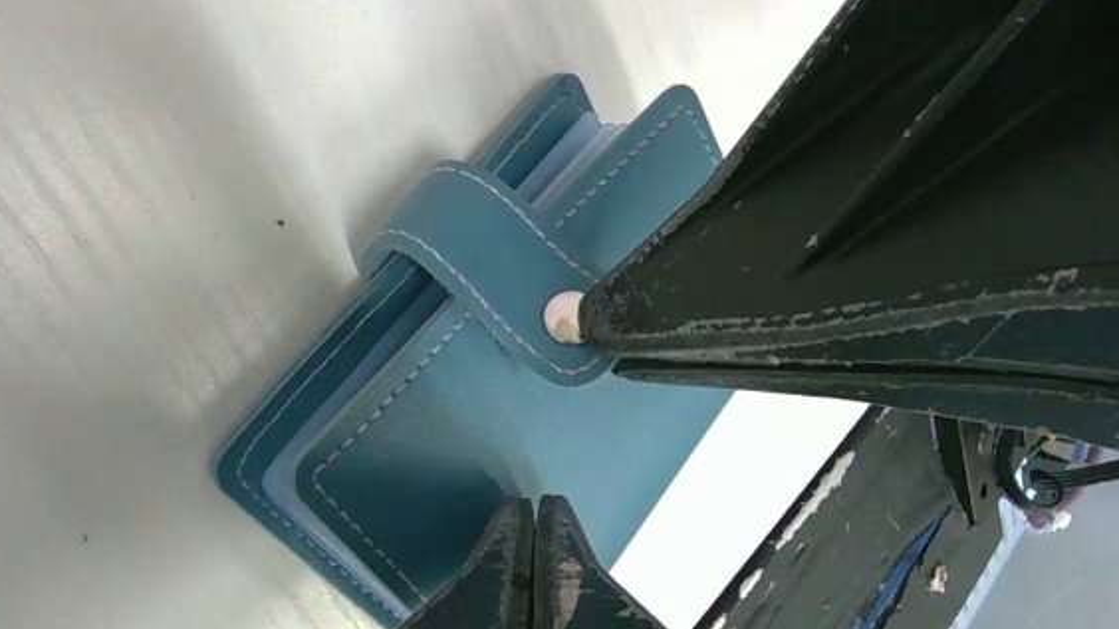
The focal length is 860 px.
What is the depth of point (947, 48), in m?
0.116
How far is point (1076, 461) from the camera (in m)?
0.391
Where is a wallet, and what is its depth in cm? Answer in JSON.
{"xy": [441, 415], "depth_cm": 13.7}
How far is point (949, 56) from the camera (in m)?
0.116
